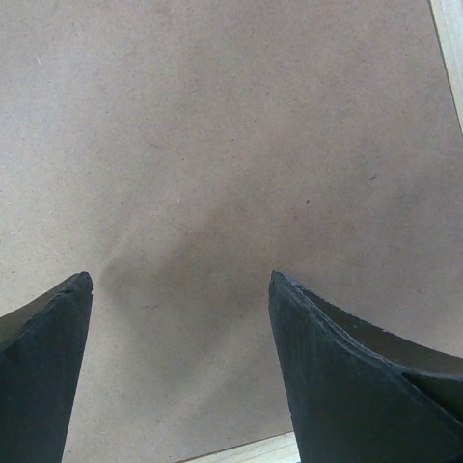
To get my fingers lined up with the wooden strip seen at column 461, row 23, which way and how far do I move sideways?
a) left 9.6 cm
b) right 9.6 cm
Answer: b) right 9.6 cm
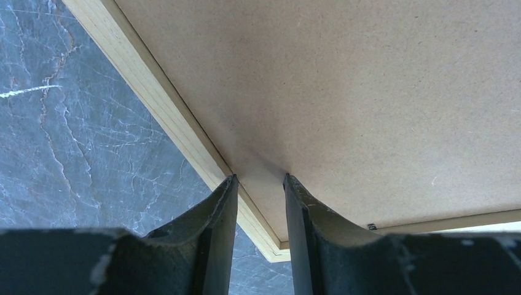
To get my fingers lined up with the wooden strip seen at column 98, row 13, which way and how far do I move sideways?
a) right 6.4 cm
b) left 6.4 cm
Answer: b) left 6.4 cm
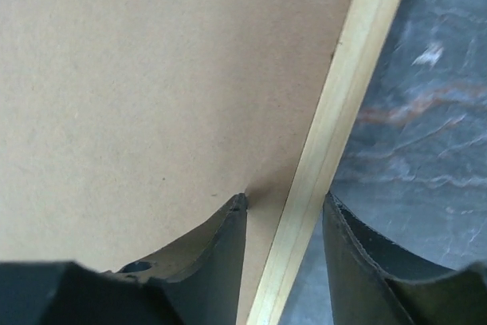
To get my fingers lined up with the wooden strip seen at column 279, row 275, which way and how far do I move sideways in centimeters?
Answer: left 0.2 cm
